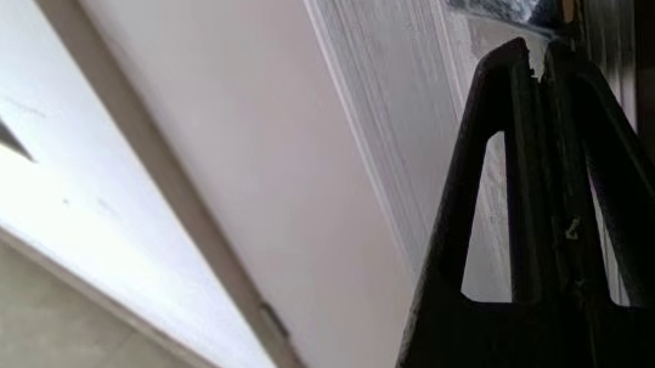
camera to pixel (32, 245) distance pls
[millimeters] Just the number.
2002
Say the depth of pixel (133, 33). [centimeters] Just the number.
79.3
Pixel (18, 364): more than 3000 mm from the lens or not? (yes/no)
No.
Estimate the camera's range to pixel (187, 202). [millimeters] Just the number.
1032
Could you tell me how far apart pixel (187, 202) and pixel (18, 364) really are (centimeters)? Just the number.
104.0
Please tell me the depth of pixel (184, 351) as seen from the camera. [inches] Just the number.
66.6
